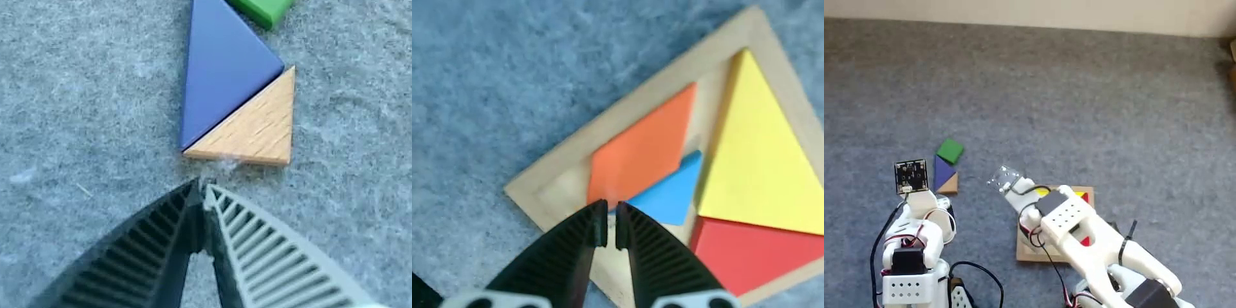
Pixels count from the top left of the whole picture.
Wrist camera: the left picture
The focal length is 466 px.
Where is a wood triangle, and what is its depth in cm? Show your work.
Position in the image: (251, 134)
Opposite edges: (238, 109), (281, 164)
Span in the image = √((281 - 238)² + (164 - 109)²) = 70 px
Real span ≈ 2.3 cm
Distance = focal length × real span / span in the image = 466 × 2.3 / 70 = 15.3 cm
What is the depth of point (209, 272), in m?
0.146
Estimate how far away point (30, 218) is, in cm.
14.7
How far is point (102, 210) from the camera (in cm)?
14.7
